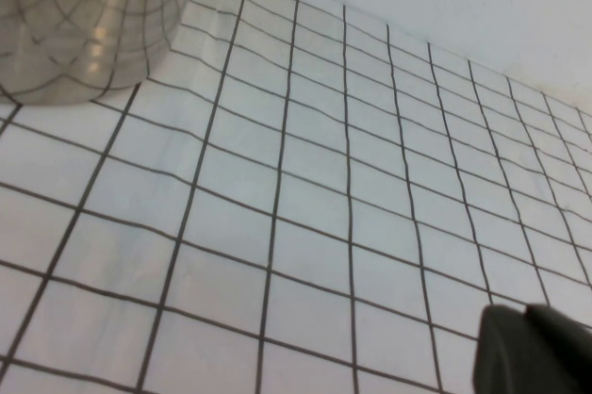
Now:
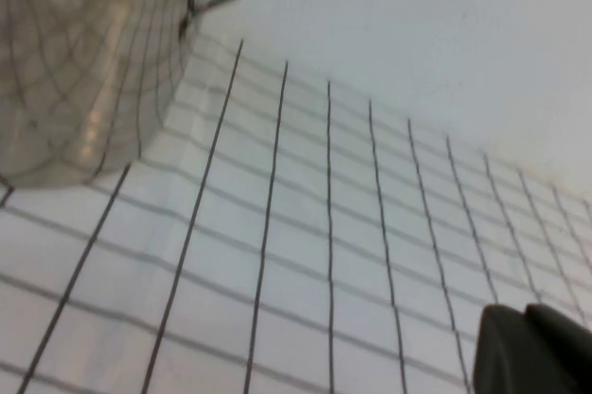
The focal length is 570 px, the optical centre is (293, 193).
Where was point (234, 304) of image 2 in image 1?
[251, 216]
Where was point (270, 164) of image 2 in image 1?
[284, 85]
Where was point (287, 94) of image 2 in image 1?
[300, 17]
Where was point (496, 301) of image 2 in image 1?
[520, 217]
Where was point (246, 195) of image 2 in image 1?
[260, 115]
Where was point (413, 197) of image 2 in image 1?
[433, 118]
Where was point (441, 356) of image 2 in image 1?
[463, 268]
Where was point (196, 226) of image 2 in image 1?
[210, 144]
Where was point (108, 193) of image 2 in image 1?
[119, 111]
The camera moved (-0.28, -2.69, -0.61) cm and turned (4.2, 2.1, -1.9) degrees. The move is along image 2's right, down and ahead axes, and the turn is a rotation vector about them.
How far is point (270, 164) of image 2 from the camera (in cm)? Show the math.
In image 1: (284, 85)
Lens distortion: small
Corrected for the turn = (284, 85) rotated by (-4.2, -2.1, 1.9) degrees = (266, 127)
Parallax in y = 127 - 164 = -37 px
Pixels from centre = 127 - 193 = -66 px
Depth = (focal length × move down - pixels from centre × move ahead) / parallax = (570 × (-2.69) - (-66) × (-0.61)) / (-37) = (-1533.3 - 40.26) / (-37) = -1573.56 / (-37) = 42.5 cm
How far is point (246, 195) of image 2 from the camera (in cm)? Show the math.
In image 1: (260, 115)
Lens distortion: small
Corrected for the turn = (260, 115) rotated by (-4.2, -2.1, 1.9) degrees = (241, 156)
Parallax in y = 156 - 195 = -39 px
Pixels from centre = 156 - 193 = -37 px
Depth = (focal length × move down - pixels from centre × move ahead) / parallax = (570 × (-2.69) - (-37) × (-0.61)) / (-39) = (-1533.3 - 22.57) / (-39) = -1555.87 / (-39) = 39.9 cm
